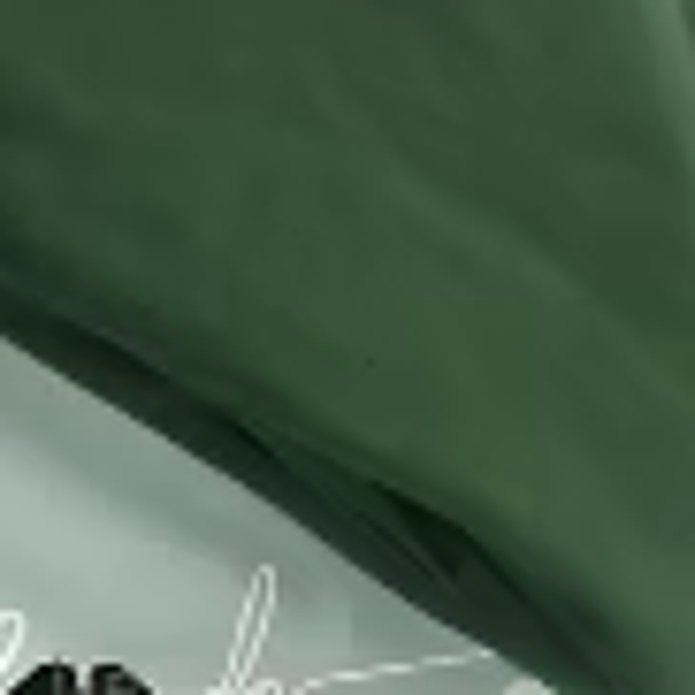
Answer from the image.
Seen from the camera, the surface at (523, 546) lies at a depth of 39.1 cm.
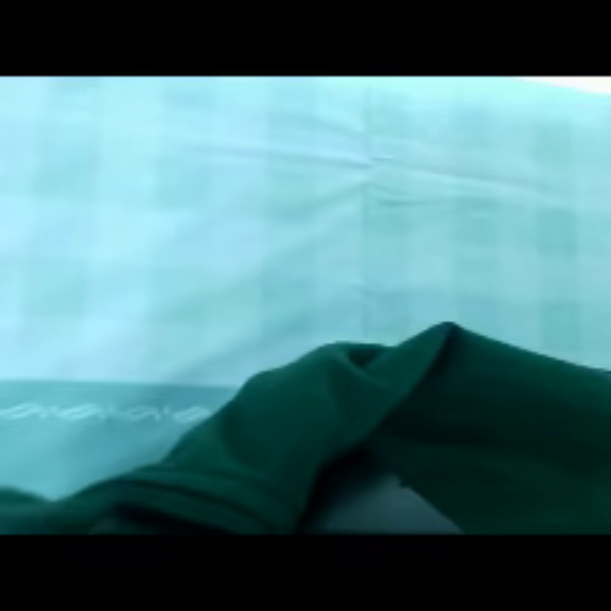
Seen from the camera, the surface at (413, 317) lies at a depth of 49.5 cm.
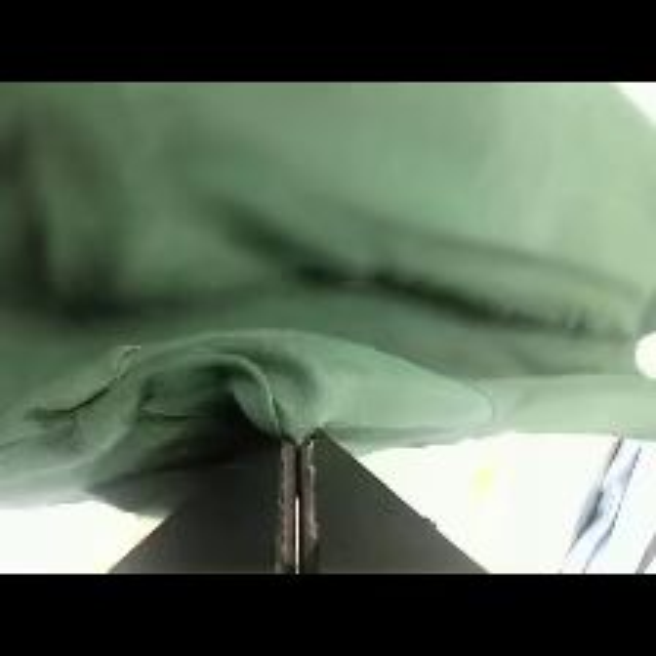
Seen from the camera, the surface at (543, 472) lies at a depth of 59.9 cm.
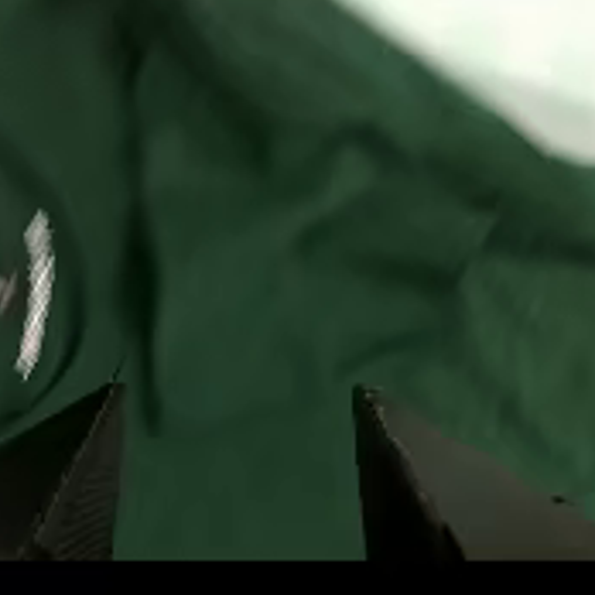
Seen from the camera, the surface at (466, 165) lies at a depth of 39.2 cm.
